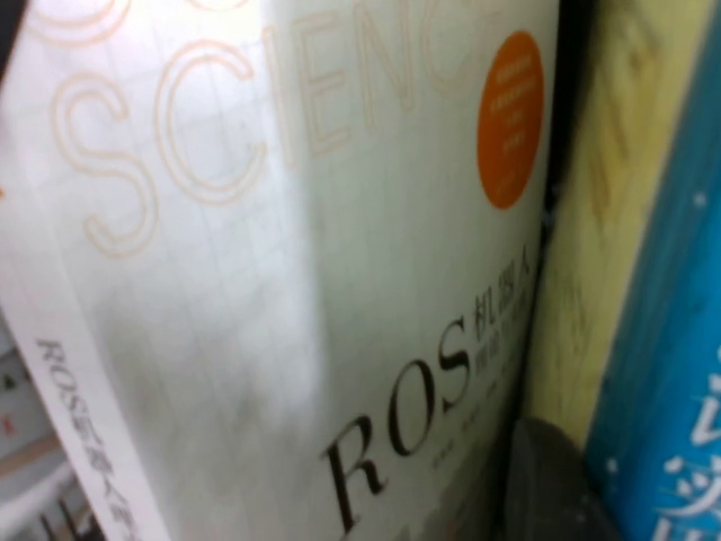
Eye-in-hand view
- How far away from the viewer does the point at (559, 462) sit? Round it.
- 9 centimeters
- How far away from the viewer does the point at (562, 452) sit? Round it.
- 10 centimeters
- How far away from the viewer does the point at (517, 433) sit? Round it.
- 11 centimeters
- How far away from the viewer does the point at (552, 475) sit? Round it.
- 9 centimeters
